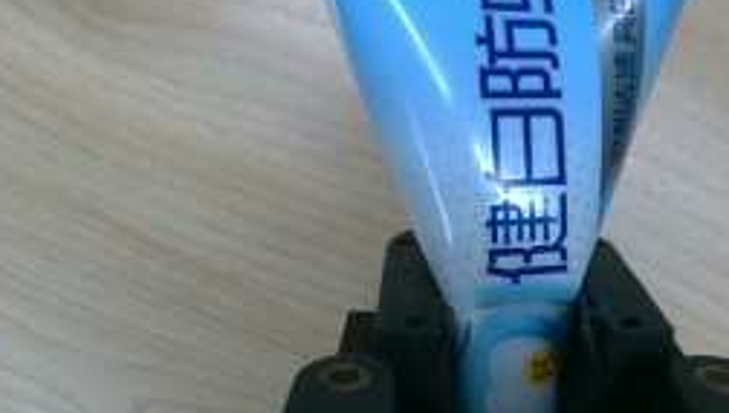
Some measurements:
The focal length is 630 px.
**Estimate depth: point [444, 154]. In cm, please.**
7.6 centimetres

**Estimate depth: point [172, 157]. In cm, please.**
17.7 centimetres

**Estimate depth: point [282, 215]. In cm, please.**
17.5 centimetres

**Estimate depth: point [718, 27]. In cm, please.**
16.5 centimetres

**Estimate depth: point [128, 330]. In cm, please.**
17.9 centimetres

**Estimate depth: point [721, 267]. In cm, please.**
16.7 centimetres

